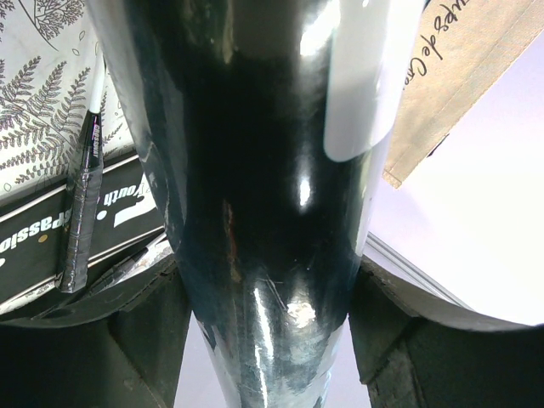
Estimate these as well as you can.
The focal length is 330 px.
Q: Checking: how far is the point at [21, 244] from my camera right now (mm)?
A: About 281 mm from the camera.
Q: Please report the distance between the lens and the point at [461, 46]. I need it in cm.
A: The depth is 34.0 cm.
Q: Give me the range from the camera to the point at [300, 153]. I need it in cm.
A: Depth: 6.8 cm.
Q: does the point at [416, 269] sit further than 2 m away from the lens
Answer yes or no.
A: no
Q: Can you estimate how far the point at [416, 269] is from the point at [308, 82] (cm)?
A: 110.6 cm
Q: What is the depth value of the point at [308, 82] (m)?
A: About 0.059 m.
